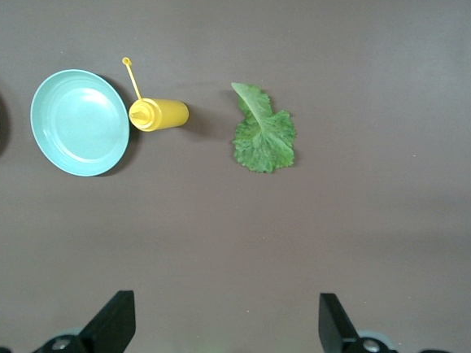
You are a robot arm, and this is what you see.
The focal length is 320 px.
In this image, the green lettuce leaf sits on the gripper's right.
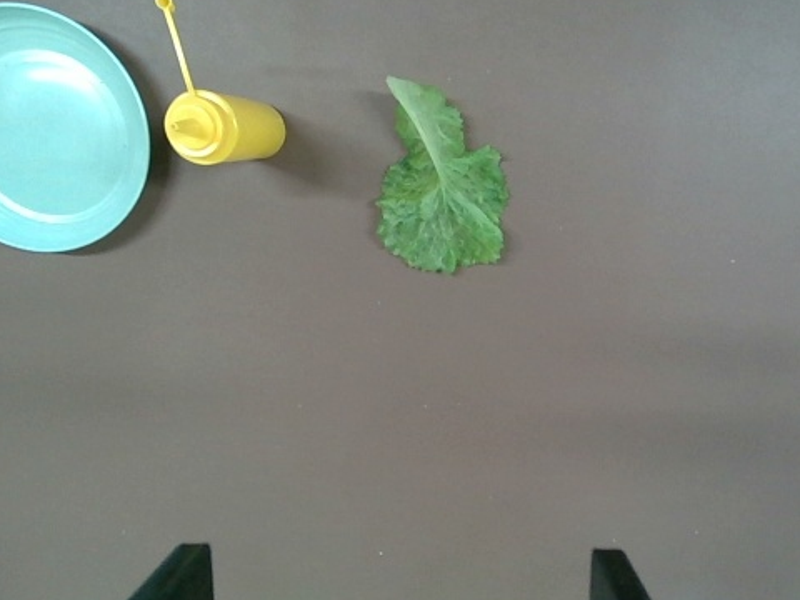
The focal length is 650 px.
In this image, the yellow squeeze bottle sits on the gripper's left.
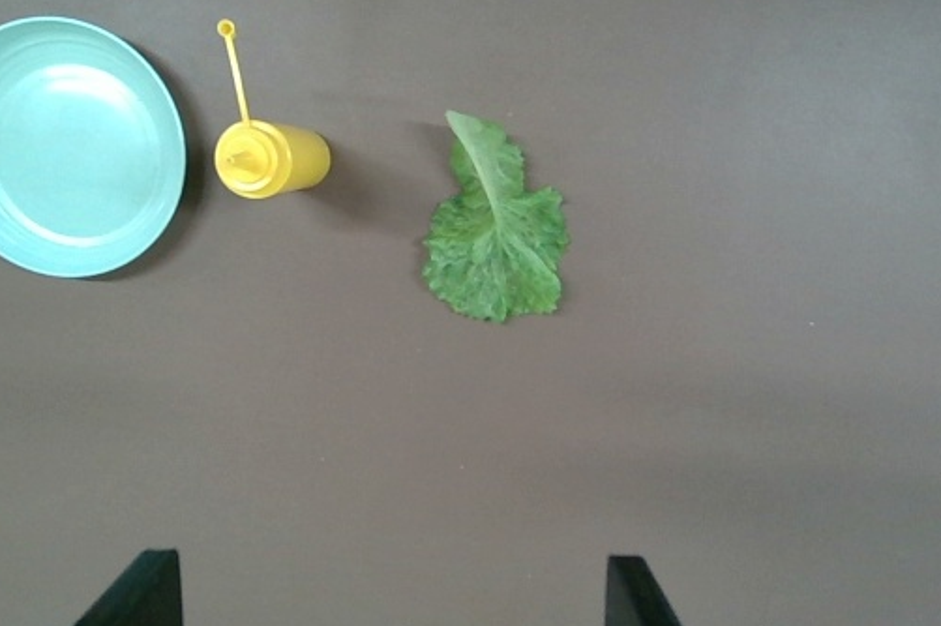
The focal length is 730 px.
In this image, the green lettuce leaf sits on the gripper's right.
